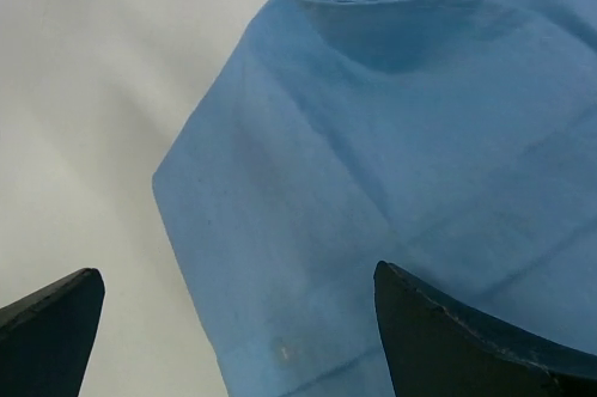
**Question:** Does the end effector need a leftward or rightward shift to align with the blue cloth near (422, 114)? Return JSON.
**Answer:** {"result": "right"}

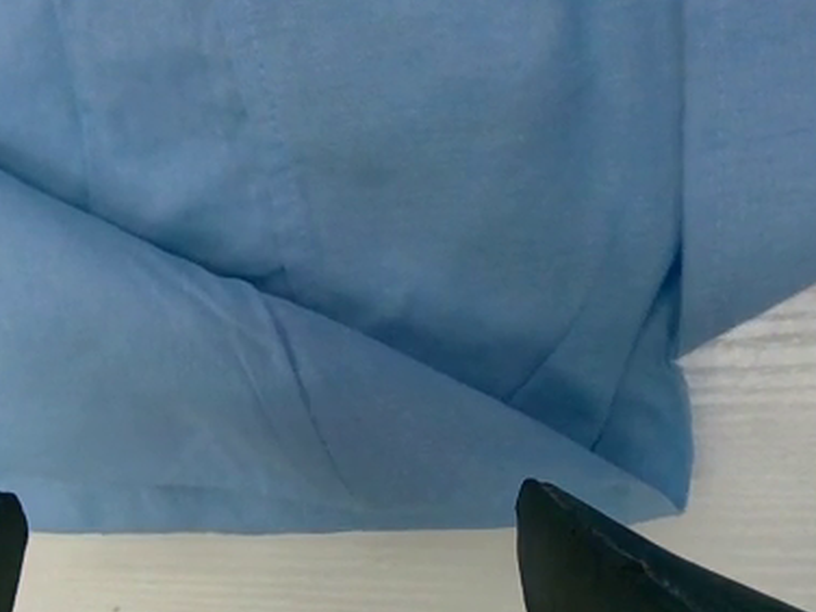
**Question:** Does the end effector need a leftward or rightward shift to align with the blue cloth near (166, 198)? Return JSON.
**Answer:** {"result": "left"}

